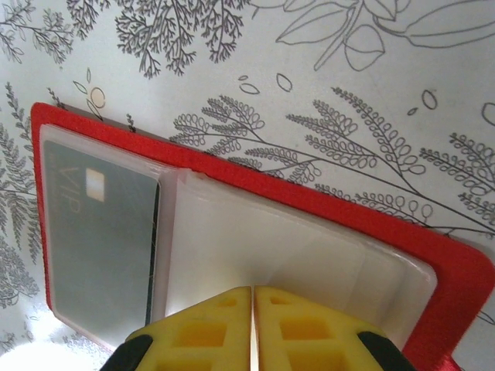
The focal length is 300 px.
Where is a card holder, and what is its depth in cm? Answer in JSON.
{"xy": [226, 226], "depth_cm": 9.3}
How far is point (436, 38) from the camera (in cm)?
6.4
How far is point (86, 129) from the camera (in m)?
0.11
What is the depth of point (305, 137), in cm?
8.1
